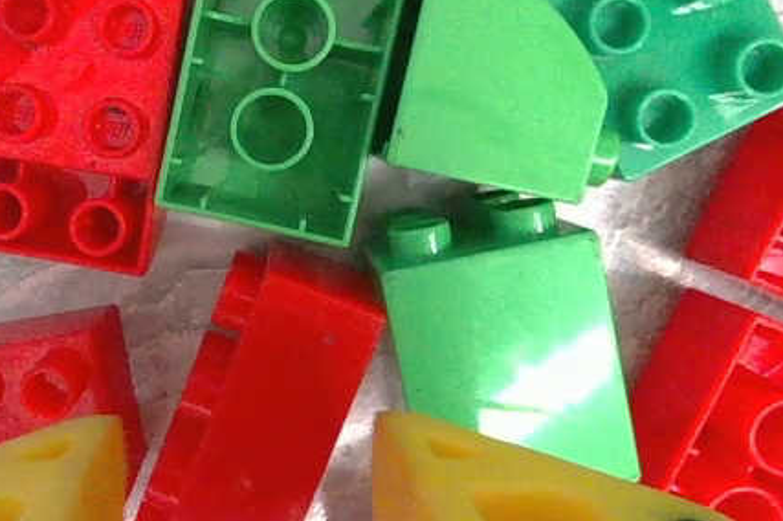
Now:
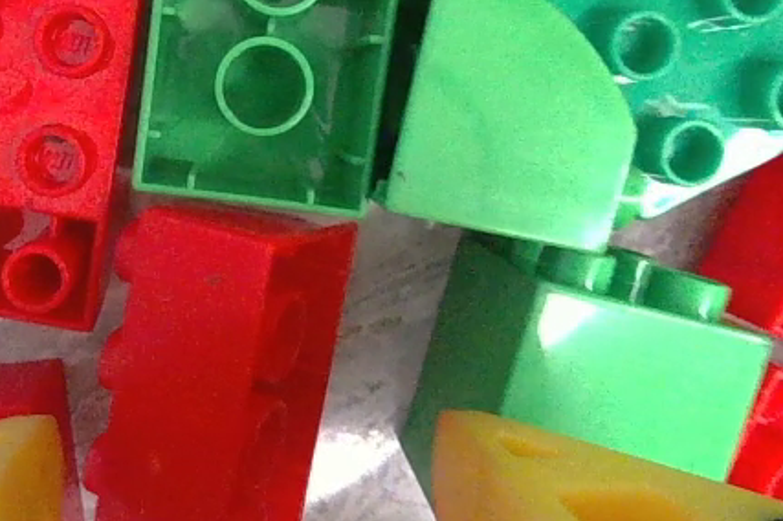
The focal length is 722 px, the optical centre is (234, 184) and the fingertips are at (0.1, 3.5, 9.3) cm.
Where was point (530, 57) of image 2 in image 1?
[513, 34]
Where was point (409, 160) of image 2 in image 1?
[408, 120]
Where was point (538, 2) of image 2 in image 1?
out of view
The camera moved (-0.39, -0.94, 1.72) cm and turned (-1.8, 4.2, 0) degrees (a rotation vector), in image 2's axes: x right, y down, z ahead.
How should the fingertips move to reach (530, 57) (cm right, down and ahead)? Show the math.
Same point in image 1: (513, 34)
Lens distortion: small
Corrected for the turn = (513, 34) rotated by (1.8, -4.2, 0) degrees = (455, 14)
Shift in x = 455 - 530 = -75 px
Pixels from centre = 455 - 234 = 221 px
Depth = (focal length * move right - pixels from centre * move ahead) / shift = (722 * (-0.39) - 221 * 1.72) / (-75) = (-281.58 - 380.12) / (-75) = -661.7 / (-75) = 8.8 cm
Right of the camera = (x - centre x) * depth / focal length = (530 - 234) * 8.8 / 722 = 3.6 cm
Down from the camera = (y - centre y) * depth / focal length = (57 - 184) * 8.8 / 722 = -1.5 cm
From the fingertips = (right, down, depth) - fingertips = (3.6, -1.5, 8.8) - (0.1, 3.5, 9.3) = (3.5, -5.0, -0.5) cm
Between the fingers? no
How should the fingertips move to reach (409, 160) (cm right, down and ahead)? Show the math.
Same point in image 1: (408, 120)
Lens distortion: small
Corrected for the turn = (408, 120) rotated by (1.8, -4.2, 0) degrees = (353, 98)
Shift in y = 98 - 160 = -62 px
Pixels from centre = 98 - 184 = -86 px
Depth = (focal length * move down - pixels from centre * move ahead) / shift = (722 * (-0.94) - (-86) * 1.72) / (-62) = (-678.68 - (-147.92)) / (-62) = -530.76 / (-62) = 8.6 cm
Right of the camera = (x - centre x) * depth / focal length = (409 - 234) * 8.6 / 722 = 2.1 cm
Down from the camera = (y - centre y) * depth / focal length = (160 - 184) * 8.6 / 722 = -0.3 cm
From the fingertips = (right, down, depth) - fingertips = (2.1, -0.3, 8.6) - (0.1, 3.5, 9.3) = (2.0, -3.8, -0.7) cm
Between the fingers? no
